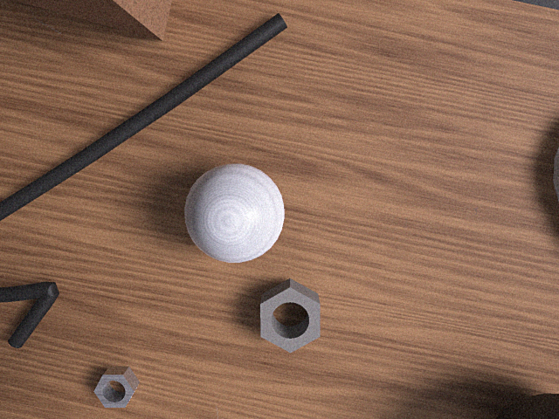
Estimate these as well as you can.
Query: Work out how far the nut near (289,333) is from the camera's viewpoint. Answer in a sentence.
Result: The nut near (289,333) lies at roughly 0.201 meters from the camera.
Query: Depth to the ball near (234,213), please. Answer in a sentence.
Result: The picture puts the ball near (234,213) at a depth of 0.162 meters.
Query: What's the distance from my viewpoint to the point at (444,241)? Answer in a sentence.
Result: The point at (444,241) has a depth from the camera of 0.202 meters.
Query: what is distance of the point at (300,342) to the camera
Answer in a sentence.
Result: The point at (300,342) has a depth from the camera of 0.196 meters.
